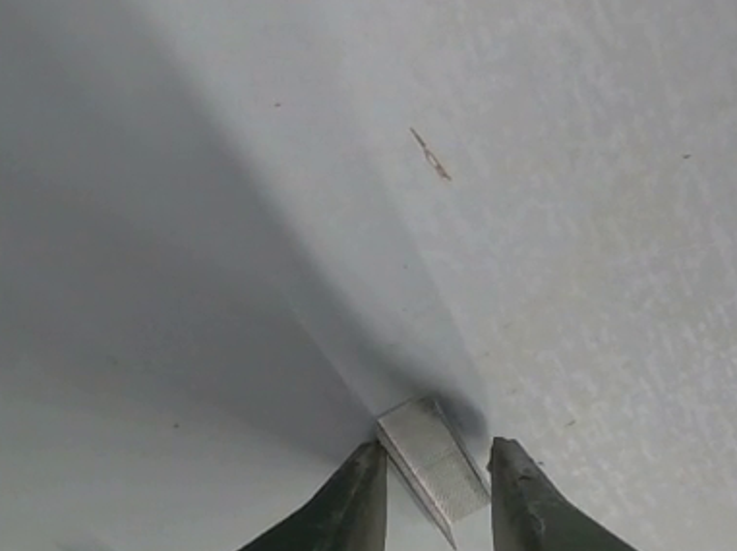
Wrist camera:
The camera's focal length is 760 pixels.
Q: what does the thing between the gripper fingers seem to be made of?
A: it looks like it's made of metal.
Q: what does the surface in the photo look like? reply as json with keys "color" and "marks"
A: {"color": "light grey", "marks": "a few small brown specks and a thin brown mark"}
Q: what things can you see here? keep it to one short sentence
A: there's a small silvery block with fine lines on it, two dark gripper fingertips, and some brown bits on a pale surface.
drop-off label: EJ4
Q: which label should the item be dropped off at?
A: it should go to EJ4.
